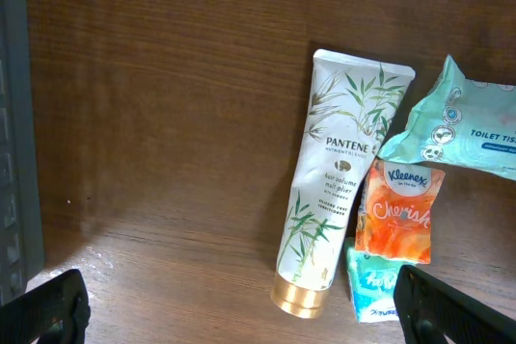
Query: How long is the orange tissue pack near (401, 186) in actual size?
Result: Approximately 2.9 inches.
